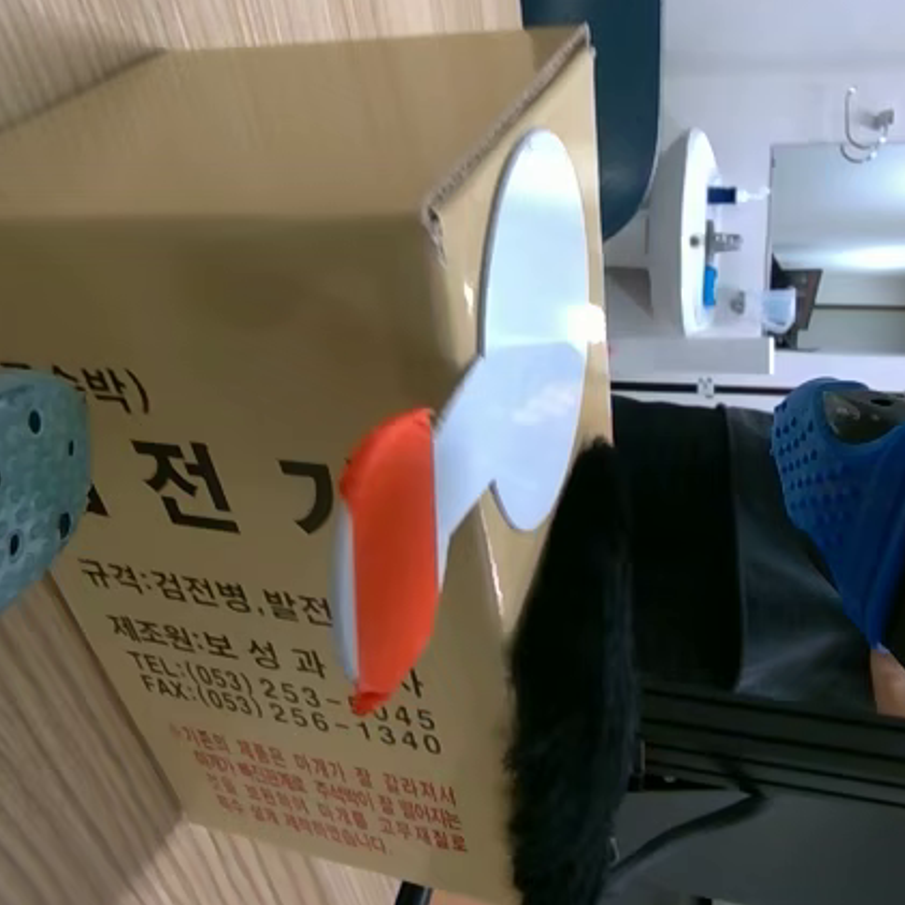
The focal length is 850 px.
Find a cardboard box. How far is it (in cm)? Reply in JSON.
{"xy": [200, 306], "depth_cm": 11.9}
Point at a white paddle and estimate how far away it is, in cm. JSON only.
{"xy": [532, 360], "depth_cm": 13.7}
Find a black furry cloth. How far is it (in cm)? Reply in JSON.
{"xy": [568, 738], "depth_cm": 15.7}
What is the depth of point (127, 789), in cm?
21.4
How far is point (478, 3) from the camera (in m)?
0.42
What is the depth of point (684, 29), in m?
2.31
